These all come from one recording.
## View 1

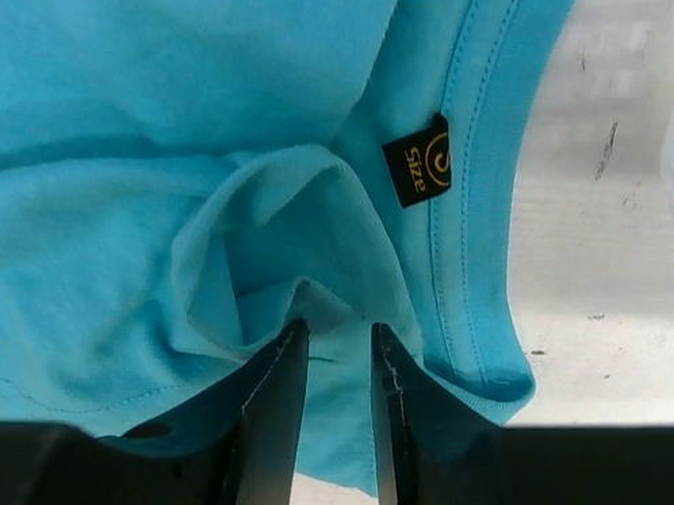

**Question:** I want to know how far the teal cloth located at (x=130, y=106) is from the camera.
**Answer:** about 121 mm

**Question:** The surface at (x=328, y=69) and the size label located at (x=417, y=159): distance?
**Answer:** about 31 mm

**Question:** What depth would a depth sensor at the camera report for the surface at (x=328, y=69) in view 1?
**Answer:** about 108 mm

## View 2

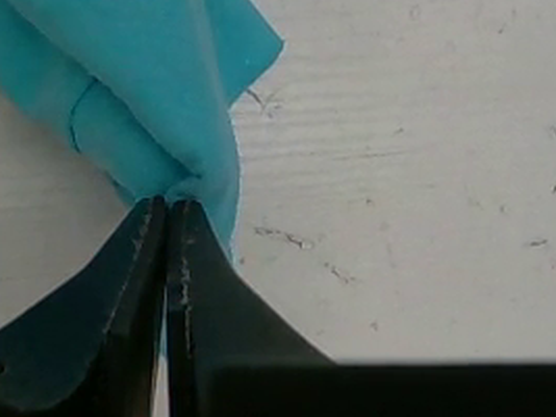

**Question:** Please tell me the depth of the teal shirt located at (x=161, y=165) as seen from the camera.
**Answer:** about 195 mm

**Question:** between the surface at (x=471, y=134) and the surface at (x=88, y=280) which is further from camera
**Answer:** the surface at (x=471, y=134)

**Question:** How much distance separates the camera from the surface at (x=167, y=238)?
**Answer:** about 129 mm

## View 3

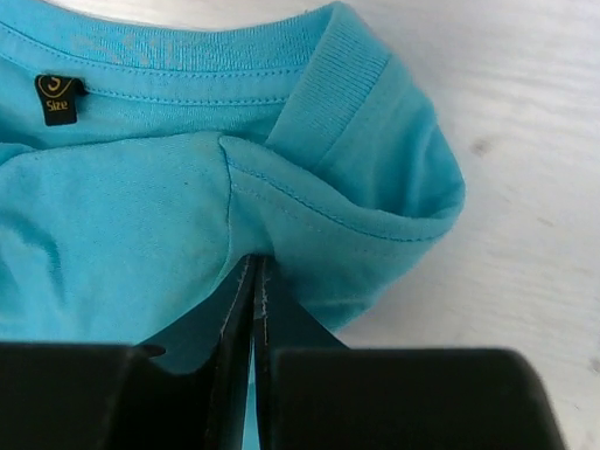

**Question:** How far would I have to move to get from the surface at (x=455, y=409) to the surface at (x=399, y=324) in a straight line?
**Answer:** about 117 mm

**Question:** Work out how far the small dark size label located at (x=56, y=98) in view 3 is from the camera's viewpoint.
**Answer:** about 137 mm

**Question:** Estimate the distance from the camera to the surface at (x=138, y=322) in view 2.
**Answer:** about 92 mm

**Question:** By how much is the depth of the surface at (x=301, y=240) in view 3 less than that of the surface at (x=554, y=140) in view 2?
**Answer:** 122 mm

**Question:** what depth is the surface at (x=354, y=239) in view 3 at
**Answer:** about 130 mm

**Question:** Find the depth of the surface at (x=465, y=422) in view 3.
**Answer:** about 32 mm

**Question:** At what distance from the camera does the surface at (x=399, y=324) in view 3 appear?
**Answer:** about 146 mm

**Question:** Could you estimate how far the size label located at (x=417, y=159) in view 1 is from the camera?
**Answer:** about 125 mm

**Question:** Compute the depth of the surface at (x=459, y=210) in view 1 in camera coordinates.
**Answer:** about 139 mm

